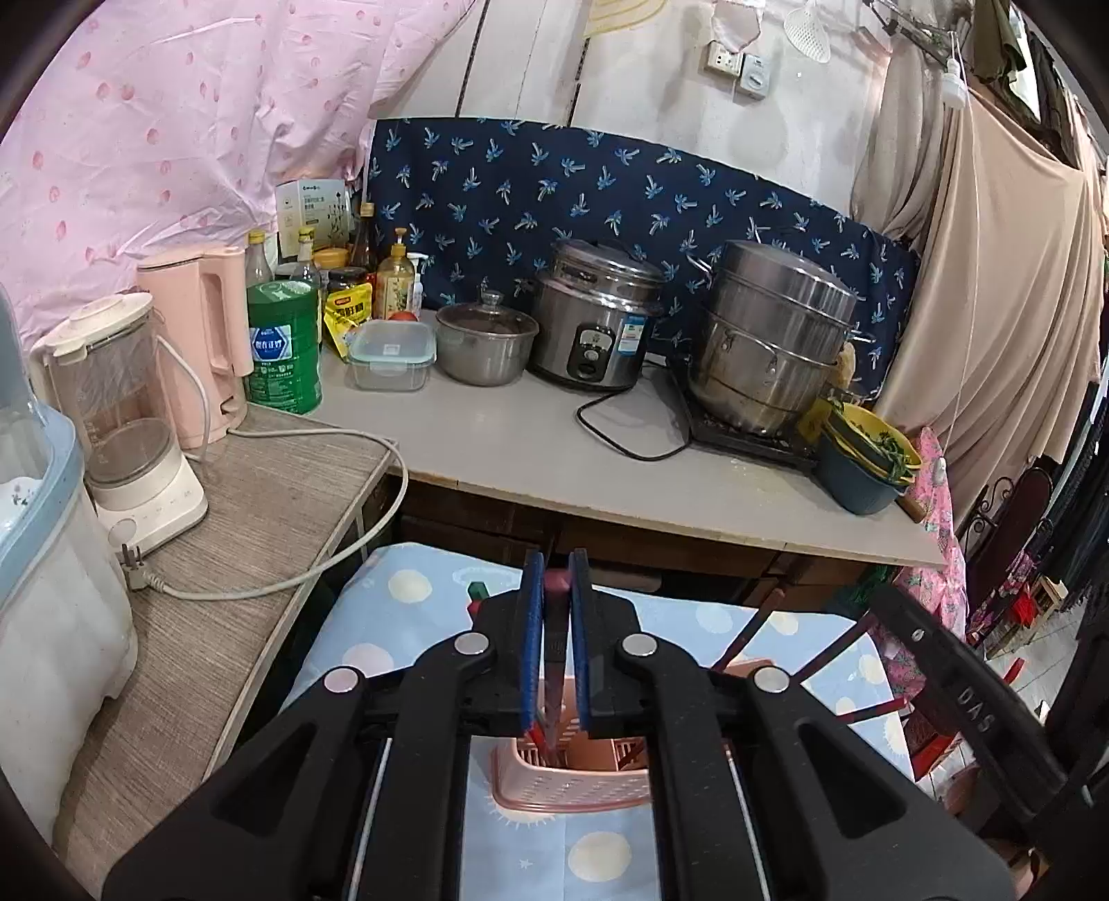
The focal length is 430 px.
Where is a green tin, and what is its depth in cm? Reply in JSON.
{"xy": [282, 346], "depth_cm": 47.9}
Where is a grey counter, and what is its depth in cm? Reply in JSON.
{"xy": [526, 436], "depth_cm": 64.4}
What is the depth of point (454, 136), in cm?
77.1
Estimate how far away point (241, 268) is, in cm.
33.7
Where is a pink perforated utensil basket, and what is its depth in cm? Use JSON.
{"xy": [571, 780], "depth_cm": 18.7}
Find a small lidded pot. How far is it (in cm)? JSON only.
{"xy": [484, 342], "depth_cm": 69.5}
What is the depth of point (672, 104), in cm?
77.1
